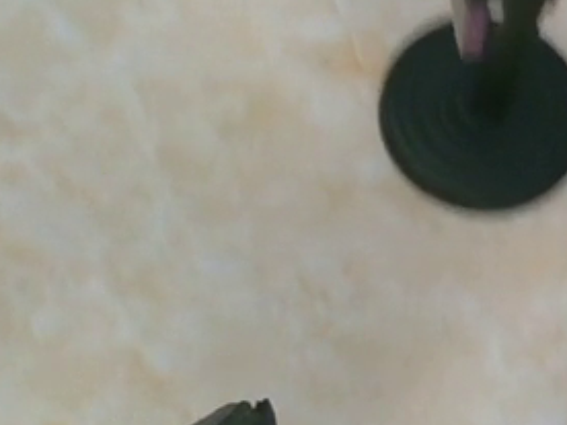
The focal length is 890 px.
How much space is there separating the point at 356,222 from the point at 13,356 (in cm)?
17.4

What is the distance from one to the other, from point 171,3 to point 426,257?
19.2 centimetres

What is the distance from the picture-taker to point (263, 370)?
44.7 cm

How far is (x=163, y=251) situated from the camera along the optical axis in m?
0.469

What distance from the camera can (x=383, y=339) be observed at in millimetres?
448

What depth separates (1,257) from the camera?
0.472 metres

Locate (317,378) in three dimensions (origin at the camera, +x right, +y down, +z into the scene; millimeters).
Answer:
(17, 82, 444)

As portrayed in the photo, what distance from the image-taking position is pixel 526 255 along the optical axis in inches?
17.98

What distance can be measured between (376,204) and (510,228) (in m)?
0.072

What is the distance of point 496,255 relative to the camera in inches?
18.01

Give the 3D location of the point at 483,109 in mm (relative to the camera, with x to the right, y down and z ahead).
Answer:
(103, -54, 458)

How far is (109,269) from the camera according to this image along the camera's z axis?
467mm

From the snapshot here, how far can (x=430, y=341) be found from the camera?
1.463 feet

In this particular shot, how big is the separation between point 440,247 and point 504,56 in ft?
0.375

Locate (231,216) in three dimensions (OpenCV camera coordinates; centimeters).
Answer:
(-2.4, 0.3, 47.2)

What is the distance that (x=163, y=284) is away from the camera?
463 millimetres

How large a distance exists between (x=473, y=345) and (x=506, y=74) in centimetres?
13.6

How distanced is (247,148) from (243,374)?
0.385 ft
